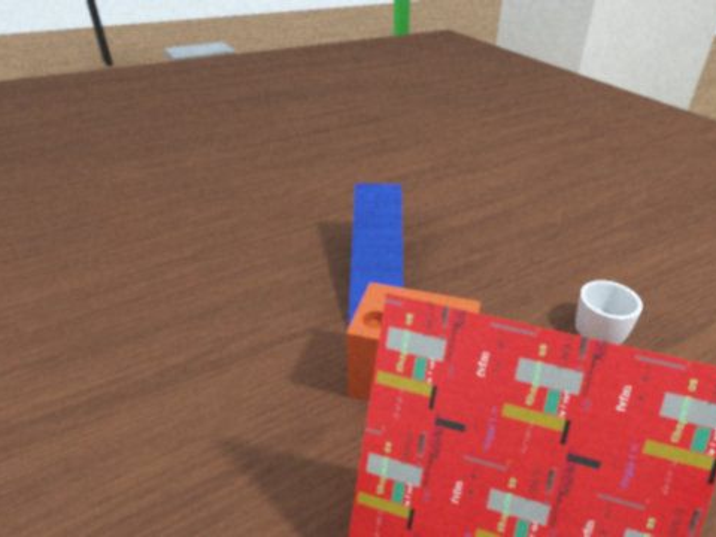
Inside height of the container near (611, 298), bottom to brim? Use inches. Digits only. 1.0
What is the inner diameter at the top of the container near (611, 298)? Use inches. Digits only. 1.6
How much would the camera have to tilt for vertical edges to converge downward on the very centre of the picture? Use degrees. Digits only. 54
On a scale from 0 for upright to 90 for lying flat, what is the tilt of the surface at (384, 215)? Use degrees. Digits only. 69
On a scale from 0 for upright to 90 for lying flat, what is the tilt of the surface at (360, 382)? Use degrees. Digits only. 0
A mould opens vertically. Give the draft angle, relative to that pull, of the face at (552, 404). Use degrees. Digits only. 24
